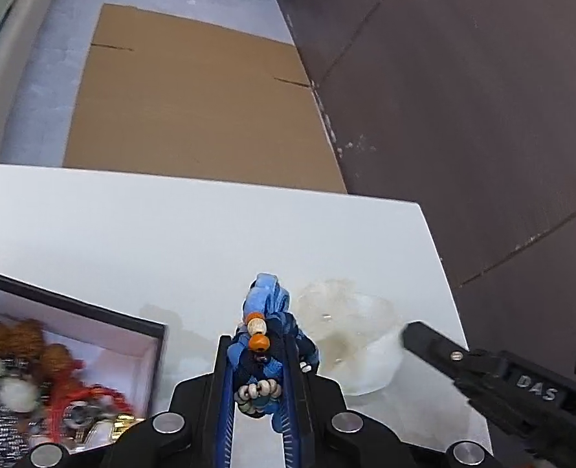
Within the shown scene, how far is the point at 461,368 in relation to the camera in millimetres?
195

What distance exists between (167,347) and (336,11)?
3.952ft

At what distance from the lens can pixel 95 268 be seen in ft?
0.673

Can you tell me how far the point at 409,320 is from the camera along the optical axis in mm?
297

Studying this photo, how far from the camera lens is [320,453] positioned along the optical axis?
7.0 cm

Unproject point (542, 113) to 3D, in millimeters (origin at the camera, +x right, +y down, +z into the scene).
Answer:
(449, -212, 573)

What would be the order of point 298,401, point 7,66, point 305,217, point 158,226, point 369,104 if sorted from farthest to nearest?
point 369,104 > point 7,66 > point 305,217 > point 158,226 > point 298,401

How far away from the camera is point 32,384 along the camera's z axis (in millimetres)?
143

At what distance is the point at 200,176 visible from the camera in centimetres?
84.3

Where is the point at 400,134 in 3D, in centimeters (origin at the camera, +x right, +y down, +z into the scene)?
(26.3, -23.1, 88.2)

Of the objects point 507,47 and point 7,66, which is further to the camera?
point 507,47

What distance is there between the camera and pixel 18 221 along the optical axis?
0.192m

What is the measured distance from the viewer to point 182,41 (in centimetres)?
105.6

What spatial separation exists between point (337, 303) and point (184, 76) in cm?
94.7

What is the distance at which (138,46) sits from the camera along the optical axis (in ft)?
3.164

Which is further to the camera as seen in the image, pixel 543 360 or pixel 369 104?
pixel 369 104

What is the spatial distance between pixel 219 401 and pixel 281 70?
1246mm

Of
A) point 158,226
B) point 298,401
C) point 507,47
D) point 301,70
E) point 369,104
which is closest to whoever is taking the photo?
point 298,401

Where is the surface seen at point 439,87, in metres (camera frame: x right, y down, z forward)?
(0.332, -0.318, 0.780)

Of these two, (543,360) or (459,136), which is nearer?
(543,360)

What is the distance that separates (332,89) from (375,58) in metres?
0.191

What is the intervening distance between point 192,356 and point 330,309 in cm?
8.0

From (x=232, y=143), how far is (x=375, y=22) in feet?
1.698
